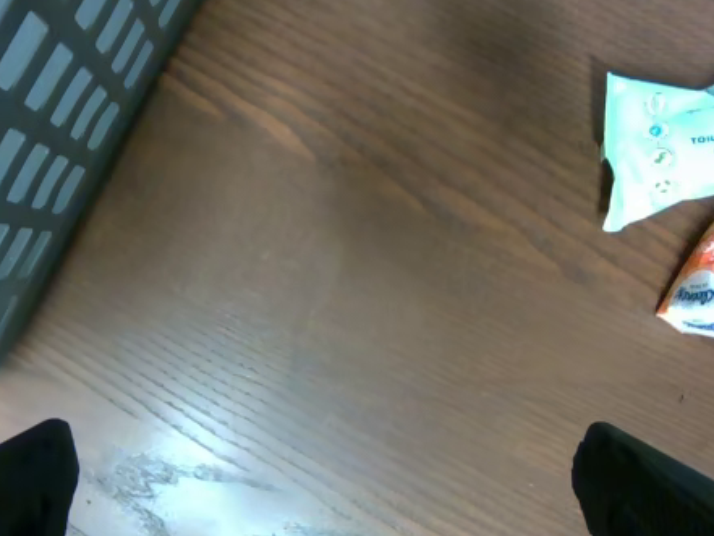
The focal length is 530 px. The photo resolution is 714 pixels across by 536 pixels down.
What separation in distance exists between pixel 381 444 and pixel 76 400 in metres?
0.178

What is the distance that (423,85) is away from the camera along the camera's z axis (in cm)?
31.9

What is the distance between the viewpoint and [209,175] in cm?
30.6

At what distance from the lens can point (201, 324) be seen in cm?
30.2

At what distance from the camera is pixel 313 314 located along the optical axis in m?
0.307

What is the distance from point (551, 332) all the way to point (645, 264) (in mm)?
70

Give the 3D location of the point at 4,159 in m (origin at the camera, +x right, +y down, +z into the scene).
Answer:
(-0.134, -0.041, 0.190)

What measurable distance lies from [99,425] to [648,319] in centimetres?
32.8

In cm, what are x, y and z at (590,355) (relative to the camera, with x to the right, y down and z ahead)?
(13.7, 5.1, 31.8)

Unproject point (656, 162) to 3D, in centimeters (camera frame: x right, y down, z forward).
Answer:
(16.1, -5.7, 29.2)

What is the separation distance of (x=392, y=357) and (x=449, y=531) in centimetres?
10.5

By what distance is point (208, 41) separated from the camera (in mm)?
310

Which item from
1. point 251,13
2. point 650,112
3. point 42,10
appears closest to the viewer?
point 42,10

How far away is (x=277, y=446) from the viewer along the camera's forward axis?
0.301m

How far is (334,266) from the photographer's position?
309mm

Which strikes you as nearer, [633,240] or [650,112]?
[650,112]

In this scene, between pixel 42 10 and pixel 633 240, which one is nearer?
pixel 42 10

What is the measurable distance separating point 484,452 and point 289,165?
0.203m

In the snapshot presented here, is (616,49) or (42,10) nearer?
(42,10)

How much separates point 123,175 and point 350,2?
172mm

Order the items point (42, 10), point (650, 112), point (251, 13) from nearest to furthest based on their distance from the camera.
point (42, 10) → point (650, 112) → point (251, 13)

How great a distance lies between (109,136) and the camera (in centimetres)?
27.9

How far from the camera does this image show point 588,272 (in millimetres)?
320
